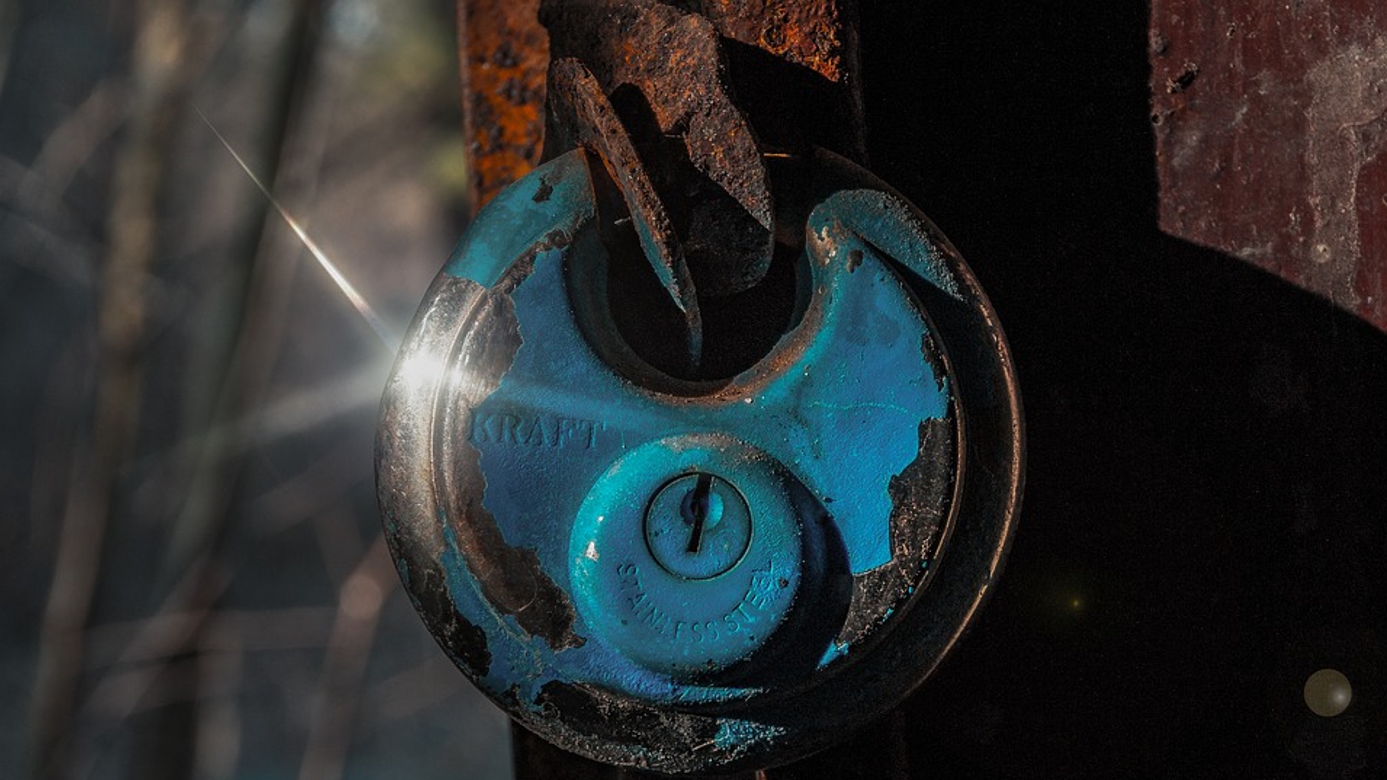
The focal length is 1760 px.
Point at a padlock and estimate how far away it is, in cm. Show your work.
Pixel: (700, 484)
Endpoints: (382, 496), (1018, 472)
Size in the image = sqrt((1018 - 382)^2 + (496 - 472)^2) = 636 px
Real size: about 7.0 cm
Depth = focal length * real size / size in the image = 1760 * 7.0 / 636 = 19.4 cm
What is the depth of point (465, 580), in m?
0.197
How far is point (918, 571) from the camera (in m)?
0.190
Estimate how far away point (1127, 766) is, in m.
0.237
